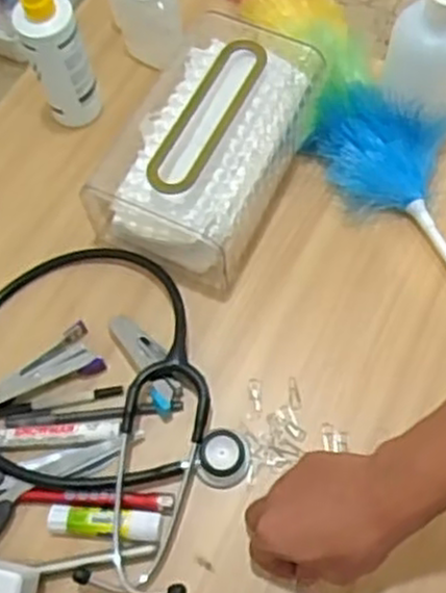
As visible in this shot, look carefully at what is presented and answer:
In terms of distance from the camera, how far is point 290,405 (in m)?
0.63

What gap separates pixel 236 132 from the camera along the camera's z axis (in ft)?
2.12

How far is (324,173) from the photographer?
2.319 feet

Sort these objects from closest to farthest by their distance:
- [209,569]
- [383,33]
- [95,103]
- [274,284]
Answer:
[209,569], [274,284], [95,103], [383,33]

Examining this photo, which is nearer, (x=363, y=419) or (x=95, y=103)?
(x=363, y=419)

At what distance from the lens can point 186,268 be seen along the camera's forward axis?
67.8 centimetres

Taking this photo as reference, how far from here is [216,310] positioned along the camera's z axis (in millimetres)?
672

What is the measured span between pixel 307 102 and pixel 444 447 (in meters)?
0.34

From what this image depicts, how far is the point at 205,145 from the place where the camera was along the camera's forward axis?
633 mm

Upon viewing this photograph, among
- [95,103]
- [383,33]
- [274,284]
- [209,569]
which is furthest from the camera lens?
[383,33]

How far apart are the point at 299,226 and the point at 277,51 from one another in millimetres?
156

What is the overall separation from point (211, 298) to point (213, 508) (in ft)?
0.57

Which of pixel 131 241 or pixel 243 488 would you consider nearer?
pixel 243 488

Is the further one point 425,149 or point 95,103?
point 95,103

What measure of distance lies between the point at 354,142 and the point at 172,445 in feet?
1.01

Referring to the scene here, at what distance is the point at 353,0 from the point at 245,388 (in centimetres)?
138.0

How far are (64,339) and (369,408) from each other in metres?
0.26

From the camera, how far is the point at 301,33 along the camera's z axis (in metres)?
0.75

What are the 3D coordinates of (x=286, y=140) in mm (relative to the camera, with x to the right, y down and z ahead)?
(54, -134, 656)

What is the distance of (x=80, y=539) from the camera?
0.60 metres

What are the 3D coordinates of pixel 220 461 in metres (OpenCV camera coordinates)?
(-0.001, 0.123, 0.599)

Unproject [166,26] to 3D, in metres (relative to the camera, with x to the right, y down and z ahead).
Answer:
(-0.056, -0.266, 0.746)

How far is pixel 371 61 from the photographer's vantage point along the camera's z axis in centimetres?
76.5
